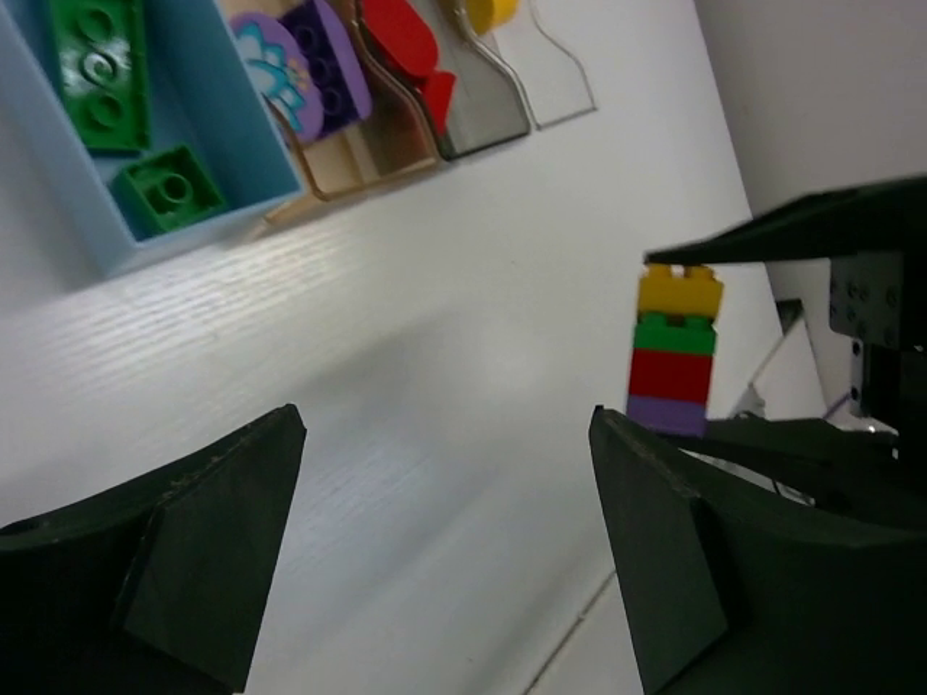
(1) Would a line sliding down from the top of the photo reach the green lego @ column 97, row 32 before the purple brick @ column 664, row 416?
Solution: Yes.
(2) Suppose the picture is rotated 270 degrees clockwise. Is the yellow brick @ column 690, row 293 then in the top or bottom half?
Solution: Top.
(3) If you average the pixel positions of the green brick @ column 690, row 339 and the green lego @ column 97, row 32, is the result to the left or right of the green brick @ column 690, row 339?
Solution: Left.
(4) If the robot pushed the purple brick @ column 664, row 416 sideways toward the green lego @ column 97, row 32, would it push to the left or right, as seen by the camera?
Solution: Left.
